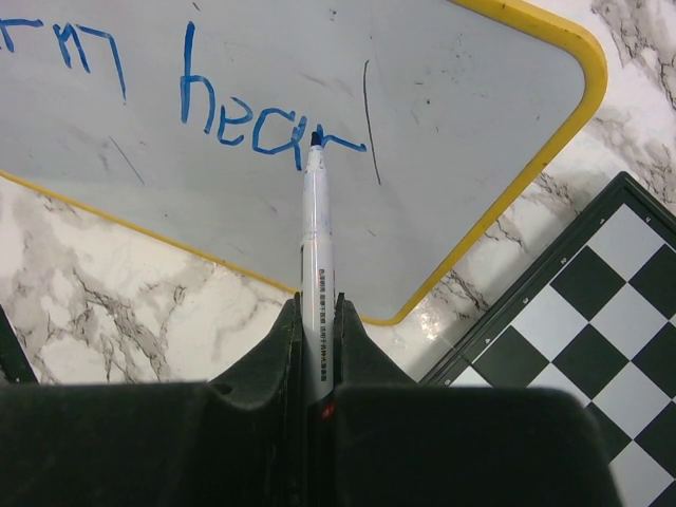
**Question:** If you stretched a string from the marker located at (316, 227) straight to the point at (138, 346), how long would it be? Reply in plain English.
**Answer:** Somewhere around 236 mm.

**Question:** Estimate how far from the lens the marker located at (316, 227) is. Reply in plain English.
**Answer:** Close to 119 mm.

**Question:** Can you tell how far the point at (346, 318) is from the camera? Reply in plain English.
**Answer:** It's 120 mm away.

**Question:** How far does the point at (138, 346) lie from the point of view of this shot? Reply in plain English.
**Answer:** 296 mm or so.

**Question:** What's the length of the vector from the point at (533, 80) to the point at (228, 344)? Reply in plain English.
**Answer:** Roughly 245 mm in a straight line.

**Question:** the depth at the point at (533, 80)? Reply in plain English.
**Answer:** Looks like 134 mm.

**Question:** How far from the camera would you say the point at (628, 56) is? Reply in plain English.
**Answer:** Around 285 mm.

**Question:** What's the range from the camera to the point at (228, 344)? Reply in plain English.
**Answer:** Looks like 293 mm.

